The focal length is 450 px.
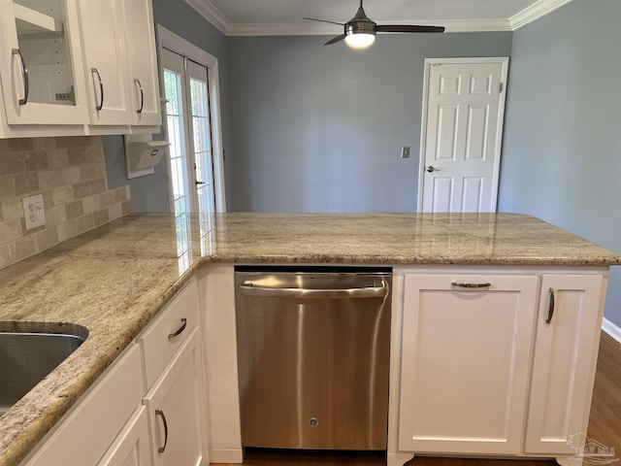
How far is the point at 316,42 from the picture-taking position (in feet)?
15.4

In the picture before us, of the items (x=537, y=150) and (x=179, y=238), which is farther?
(x=537, y=150)

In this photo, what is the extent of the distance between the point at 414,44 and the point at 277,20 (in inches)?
56.5

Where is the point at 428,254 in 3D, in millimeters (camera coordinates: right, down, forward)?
(415, 77, 1574)

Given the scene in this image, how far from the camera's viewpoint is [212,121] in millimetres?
4285

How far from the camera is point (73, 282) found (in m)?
1.32

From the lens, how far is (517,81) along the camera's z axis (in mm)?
4512

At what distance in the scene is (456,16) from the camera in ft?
14.4

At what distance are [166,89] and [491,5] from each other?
2.95 m

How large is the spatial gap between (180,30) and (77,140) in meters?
1.72

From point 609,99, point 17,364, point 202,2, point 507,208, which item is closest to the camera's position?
point 17,364

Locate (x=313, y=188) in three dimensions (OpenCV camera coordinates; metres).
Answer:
(0.04, -0.50, 5.05)

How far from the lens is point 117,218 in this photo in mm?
2217

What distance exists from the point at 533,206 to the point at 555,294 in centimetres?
289

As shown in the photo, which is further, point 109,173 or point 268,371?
point 109,173

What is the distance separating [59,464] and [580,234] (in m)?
3.59

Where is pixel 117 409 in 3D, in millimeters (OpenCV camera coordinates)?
(-433, 396, 1004)

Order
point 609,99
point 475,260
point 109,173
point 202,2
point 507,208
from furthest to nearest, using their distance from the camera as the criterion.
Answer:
point 507,208 → point 202,2 → point 609,99 → point 109,173 → point 475,260

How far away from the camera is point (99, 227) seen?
2014 mm

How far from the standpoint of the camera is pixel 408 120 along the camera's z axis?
15.9ft

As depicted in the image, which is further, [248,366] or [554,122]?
[554,122]

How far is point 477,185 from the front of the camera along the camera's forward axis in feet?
16.4

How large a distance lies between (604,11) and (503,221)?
208 centimetres
